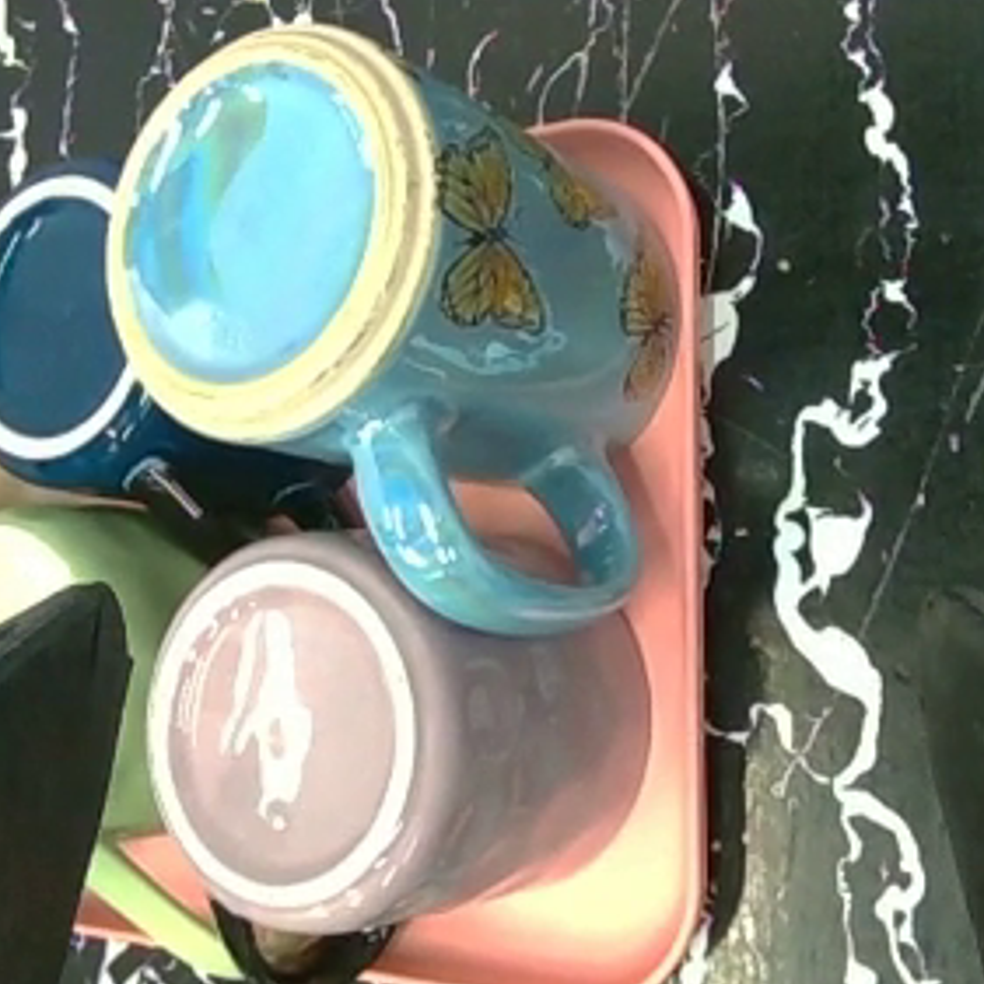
**For a person standing opposite the camera and facing it, which side of the green mug at (8, 562) is the butterfly mug at (358, 274) on from their point of view, left or right?**
left

**Scanning the photo from top to bottom, which of the green mug at (8, 562) or the navy mug at (64, 414) would you reach first?**
the navy mug

**After mirroring the image horizontally, which of the two has the larger x coordinate, the butterfly mug at (358, 274) or the navy mug at (64, 414)?**
the navy mug

**If something struck the navy mug at (64, 414) on its right as seen in the photo, would the navy mug at (64, 414) move toward the edge or the middle of the frame?**
the edge

**Scanning the photo from top to bottom, do you reach the green mug at (8, 562) after the butterfly mug at (358, 274)?**
yes

